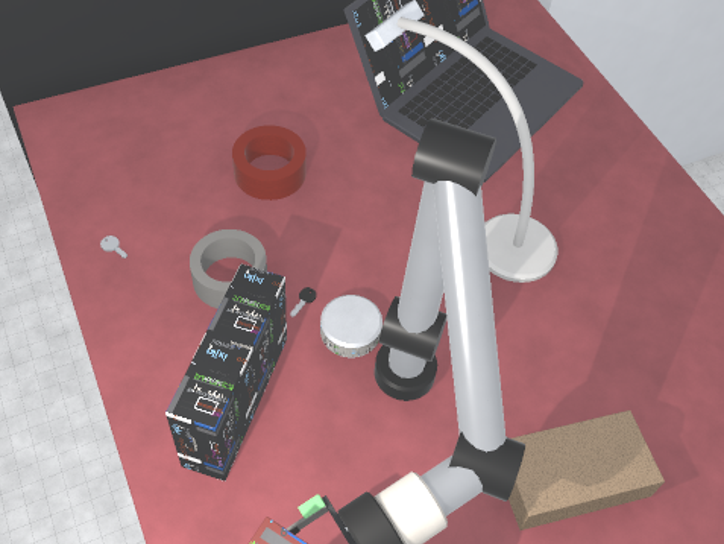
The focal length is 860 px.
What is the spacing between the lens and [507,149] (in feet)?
4.603

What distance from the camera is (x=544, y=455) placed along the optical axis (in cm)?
105.7

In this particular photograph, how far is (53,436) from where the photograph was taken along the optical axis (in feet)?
6.190

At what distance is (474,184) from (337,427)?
0.426m

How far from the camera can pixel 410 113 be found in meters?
1.439

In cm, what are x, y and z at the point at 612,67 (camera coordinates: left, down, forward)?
(-56.6, -46.1, 192.5)

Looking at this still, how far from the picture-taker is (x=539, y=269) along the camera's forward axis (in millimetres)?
1260

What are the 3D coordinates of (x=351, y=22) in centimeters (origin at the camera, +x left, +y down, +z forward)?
(1.6, -39.1, 133.3)

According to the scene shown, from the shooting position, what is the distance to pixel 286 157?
1.376 meters

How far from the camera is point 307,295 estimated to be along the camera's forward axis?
1228mm

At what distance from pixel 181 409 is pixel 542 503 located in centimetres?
43.7

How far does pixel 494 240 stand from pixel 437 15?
441 mm

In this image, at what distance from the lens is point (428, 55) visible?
1.476 metres

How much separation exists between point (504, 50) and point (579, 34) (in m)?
0.323

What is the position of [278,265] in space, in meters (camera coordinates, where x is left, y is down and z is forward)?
(0.122, -0.010, 1.260)

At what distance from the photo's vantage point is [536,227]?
4.283ft
